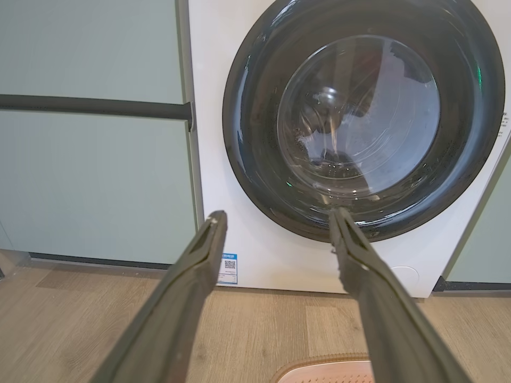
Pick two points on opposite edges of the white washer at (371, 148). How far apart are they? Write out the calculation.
True size ≈ 60.7 cm
Edge pixels: (198, 148), (503, 148)
Size in pixels = 503 - 198 = 305 px
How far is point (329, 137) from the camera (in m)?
0.519
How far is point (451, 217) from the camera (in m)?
0.586
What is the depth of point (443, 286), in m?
0.724
